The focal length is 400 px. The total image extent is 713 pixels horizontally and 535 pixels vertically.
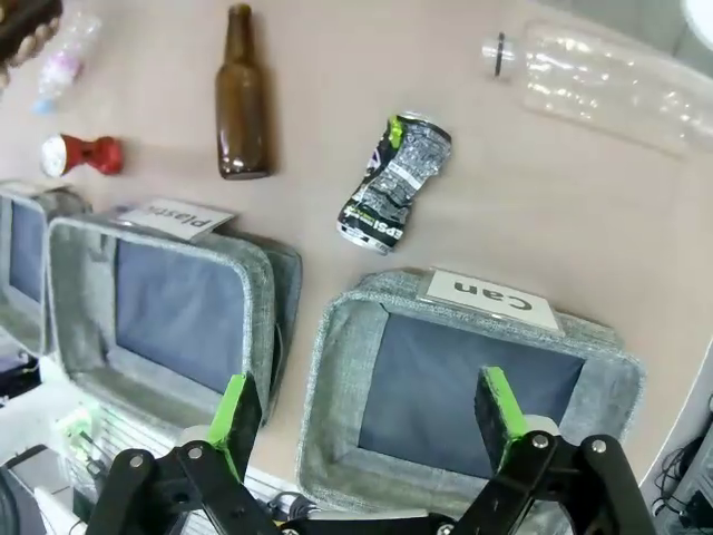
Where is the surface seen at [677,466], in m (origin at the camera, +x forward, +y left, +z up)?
(1.033, -1.202, -0.713)

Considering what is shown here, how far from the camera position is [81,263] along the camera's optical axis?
440 mm

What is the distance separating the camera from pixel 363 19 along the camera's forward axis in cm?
36.3

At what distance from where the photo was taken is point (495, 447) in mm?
120

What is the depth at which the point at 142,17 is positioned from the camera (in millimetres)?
428

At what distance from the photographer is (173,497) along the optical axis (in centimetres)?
9.5

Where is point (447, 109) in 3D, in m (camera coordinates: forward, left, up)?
(0.357, -0.086, 0.159)

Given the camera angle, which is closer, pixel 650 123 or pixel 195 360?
pixel 650 123

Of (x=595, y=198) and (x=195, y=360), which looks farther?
(x=195, y=360)

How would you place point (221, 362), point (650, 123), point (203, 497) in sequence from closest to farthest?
point (203, 497) → point (650, 123) → point (221, 362)

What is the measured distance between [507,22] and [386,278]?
285 mm

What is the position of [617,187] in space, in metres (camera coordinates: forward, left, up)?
(0.324, -0.251, 0.085)

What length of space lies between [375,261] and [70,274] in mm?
385

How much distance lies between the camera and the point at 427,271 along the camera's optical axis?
1.250ft

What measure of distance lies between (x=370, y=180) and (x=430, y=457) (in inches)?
11.53

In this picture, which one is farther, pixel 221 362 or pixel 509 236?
pixel 221 362

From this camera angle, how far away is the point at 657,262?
322mm

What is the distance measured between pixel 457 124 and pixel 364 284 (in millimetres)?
178

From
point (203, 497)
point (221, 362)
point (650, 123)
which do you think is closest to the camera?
point (203, 497)

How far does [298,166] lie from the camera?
0.402 m

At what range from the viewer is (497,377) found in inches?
5.43

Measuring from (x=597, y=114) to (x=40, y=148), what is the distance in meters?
0.796

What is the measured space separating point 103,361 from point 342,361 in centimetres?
36.0
